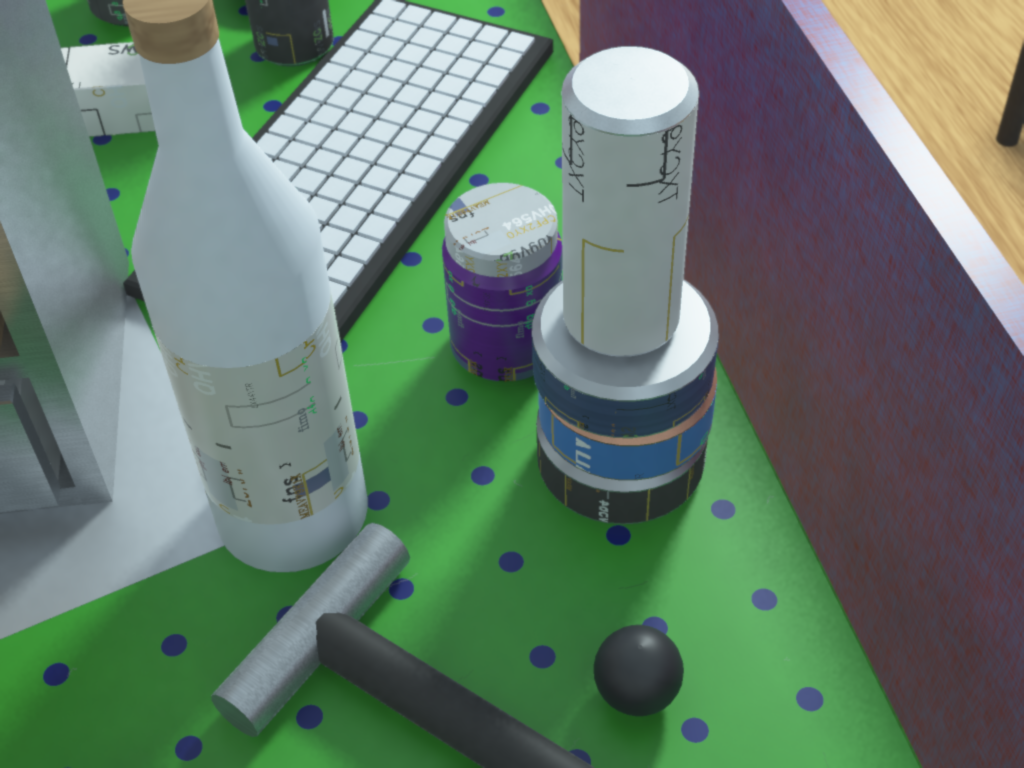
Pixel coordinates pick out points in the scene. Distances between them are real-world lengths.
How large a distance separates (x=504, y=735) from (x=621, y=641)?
0.212 ft

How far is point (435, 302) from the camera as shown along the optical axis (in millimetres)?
827

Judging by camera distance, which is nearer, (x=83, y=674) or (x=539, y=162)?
(x=83, y=674)

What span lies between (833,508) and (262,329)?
440 millimetres

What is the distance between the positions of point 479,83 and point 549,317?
1.003 feet

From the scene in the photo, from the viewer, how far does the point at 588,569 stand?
0.708 metres

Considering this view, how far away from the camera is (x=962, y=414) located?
696mm

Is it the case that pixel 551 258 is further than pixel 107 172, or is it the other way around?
pixel 107 172

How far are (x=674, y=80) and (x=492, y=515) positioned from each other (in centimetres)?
25.4

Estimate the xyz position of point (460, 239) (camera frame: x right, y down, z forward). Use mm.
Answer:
(-25, -71, 723)

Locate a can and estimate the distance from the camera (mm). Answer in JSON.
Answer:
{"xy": [626, 197], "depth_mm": 579}

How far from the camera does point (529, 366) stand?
2.541ft

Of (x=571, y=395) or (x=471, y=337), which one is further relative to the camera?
(x=471, y=337)

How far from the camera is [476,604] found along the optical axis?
27.43 inches

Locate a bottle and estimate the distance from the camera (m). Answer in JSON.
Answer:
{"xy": [242, 309], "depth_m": 0.574}

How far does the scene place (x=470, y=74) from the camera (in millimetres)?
933

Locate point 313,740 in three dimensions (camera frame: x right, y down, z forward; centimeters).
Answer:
(-8.8, 15.8, 65.3)

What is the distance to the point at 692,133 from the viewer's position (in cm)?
57.4

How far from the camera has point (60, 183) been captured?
70.8 centimetres
